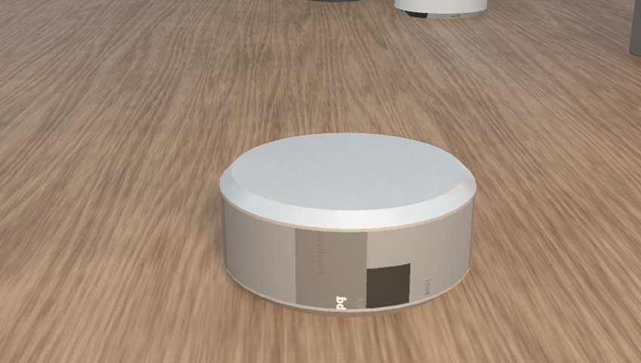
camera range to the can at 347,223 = 24.2 centimetres
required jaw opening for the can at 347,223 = 8.0 centimetres
